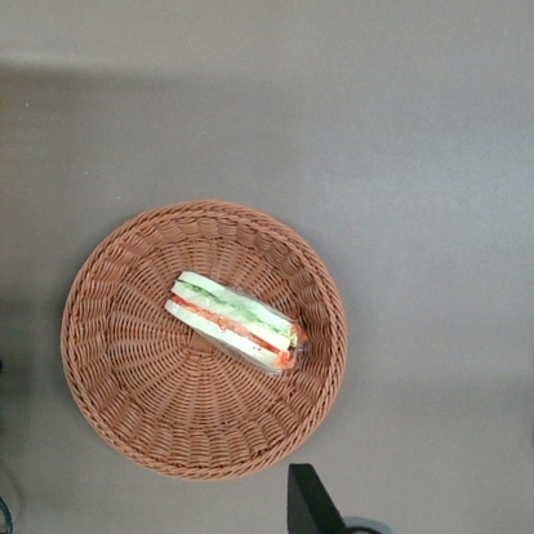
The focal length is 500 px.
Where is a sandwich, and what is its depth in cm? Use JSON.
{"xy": [234, 321], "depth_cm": 46.7}
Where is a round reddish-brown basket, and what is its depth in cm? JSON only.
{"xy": [134, 399], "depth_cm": 56.6}
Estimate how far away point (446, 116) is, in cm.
53.1
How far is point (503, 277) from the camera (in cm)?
55.5
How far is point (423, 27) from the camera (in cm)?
51.9
